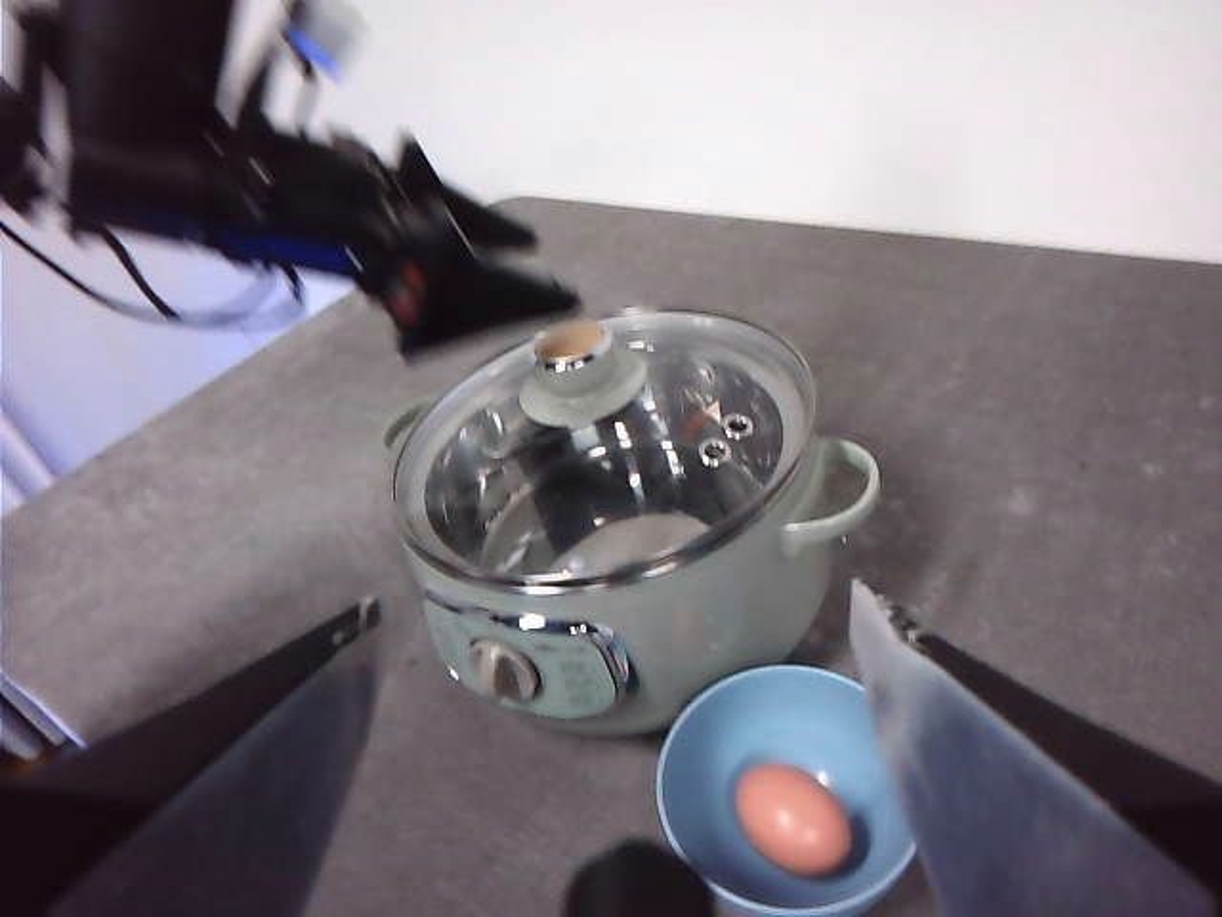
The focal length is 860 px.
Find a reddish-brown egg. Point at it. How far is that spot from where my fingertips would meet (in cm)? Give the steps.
Where the fingertips would meet: at (625, 622), depth ≈ 13.4 cm
Reddish-brown egg: at (795, 818), depth ≈ 39.0 cm
Forward = object depth - fingertip depth = 39.0 - 13.4 = 25.6 cm
Right of the fingertips ≈ 7.6 cm
Down from the fingertips ≈ 13.8 cm
Straight-line distance = √(forward² + right² + down²) = √(25.6² + 7.6² + 13.8²) = 30.1 cm
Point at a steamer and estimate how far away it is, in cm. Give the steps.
Pixel: (705, 614)
Edge pixels: (429, 629), (813, 406)
Span in pixels = √((813 - 429)² + (629 - 406)²) = 444 px
Actual span ≈ 23.2 cm
Distance = focal length × actual span / span in pixels = 860 × 23.2 / 444 = 44.9 cm
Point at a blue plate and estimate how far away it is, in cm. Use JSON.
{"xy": [697, 763], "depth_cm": 41.9}
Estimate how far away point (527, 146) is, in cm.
107.2
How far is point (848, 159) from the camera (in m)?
0.844
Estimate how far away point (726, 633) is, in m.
0.422
